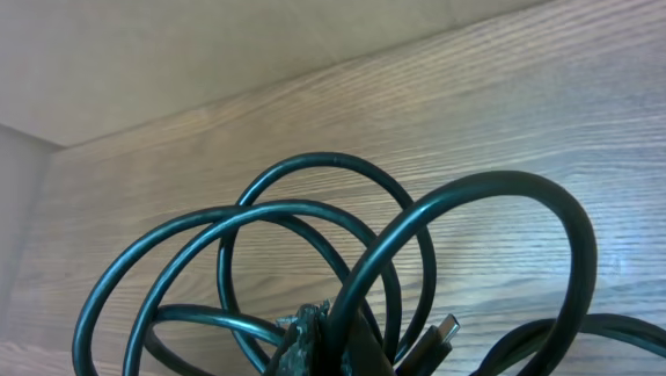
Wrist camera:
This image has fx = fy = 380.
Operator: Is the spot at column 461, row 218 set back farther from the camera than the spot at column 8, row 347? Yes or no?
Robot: No
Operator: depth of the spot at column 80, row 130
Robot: Roughly 71.3 cm
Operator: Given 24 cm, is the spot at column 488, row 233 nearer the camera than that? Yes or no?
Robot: No
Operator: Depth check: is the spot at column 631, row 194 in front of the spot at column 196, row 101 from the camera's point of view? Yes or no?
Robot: Yes
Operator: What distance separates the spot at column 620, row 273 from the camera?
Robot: Roughly 26.3 cm
